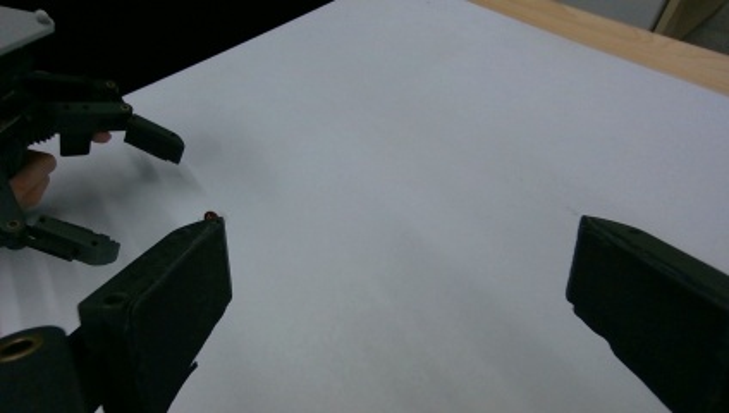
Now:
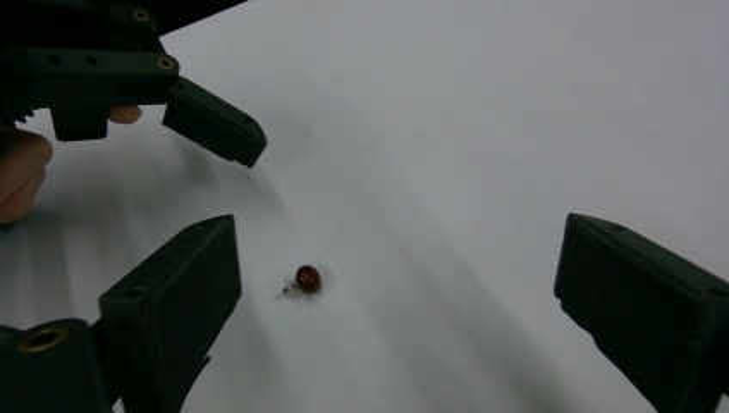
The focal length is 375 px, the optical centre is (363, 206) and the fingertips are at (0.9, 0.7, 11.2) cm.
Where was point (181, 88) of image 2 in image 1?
[134, 119]
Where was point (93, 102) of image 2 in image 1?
[84, 129]
